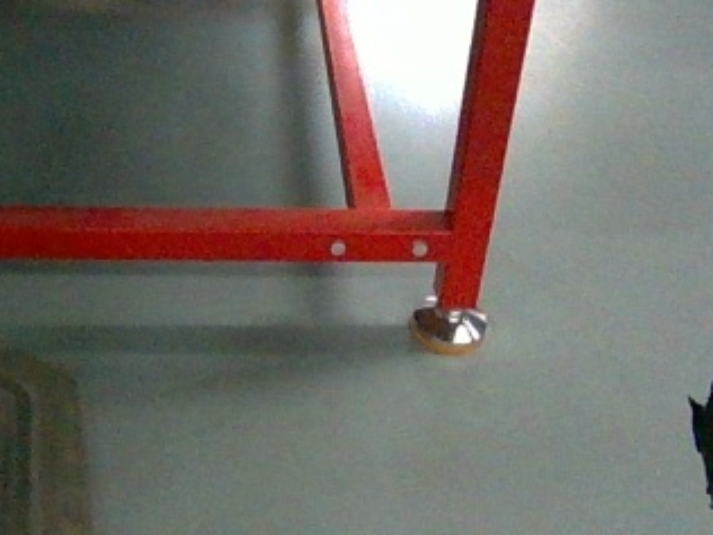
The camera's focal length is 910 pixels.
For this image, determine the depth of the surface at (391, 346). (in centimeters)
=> ~98.2 cm
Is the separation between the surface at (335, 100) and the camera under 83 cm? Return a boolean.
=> false
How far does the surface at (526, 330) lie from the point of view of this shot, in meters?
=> ~1.023 m
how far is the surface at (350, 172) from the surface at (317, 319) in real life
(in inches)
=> ~6.6 in
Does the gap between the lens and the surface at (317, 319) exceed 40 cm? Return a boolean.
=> true
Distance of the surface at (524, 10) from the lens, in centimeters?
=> ~76.5 cm
